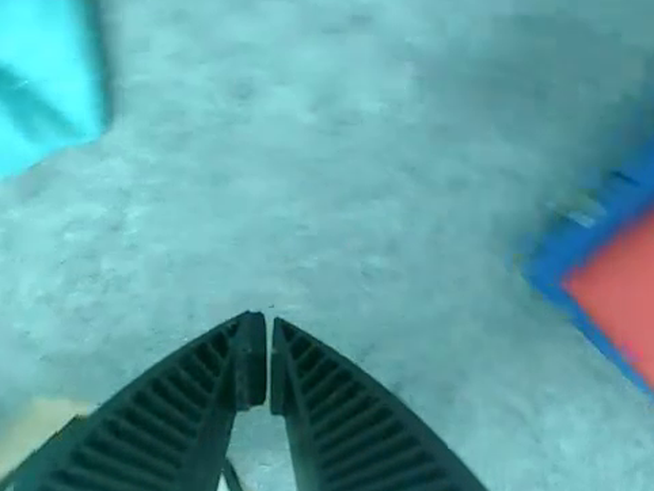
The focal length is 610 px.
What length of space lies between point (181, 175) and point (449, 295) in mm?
112

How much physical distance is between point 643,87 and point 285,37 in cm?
12.3

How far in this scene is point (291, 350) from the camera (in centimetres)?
12.2

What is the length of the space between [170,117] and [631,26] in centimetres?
15.6

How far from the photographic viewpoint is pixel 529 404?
0.263 m

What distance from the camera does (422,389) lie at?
10.17 inches

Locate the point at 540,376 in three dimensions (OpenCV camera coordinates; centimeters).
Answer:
(8.8, 5.4, 25.8)

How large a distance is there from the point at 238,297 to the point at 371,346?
0.188ft

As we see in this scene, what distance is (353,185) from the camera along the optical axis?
8.72 inches

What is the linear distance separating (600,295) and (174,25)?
164mm

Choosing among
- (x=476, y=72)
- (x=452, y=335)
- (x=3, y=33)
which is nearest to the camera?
(x=3, y=33)

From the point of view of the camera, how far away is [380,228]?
0.750 ft

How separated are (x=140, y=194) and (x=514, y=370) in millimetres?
165

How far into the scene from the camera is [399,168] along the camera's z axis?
21.9 centimetres

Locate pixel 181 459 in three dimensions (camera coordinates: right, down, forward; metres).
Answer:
(-0.022, 0.031, 0.091)

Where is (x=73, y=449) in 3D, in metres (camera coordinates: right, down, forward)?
(-0.036, 0.029, 0.087)

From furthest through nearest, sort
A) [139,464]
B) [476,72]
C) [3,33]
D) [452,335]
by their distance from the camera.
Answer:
[452,335] → [476,72] → [3,33] → [139,464]

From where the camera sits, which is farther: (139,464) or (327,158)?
(327,158)

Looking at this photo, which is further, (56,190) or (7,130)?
(56,190)

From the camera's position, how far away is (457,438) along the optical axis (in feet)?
0.883

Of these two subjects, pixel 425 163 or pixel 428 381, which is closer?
pixel 425 163

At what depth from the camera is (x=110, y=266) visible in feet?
0.757

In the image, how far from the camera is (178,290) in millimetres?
236
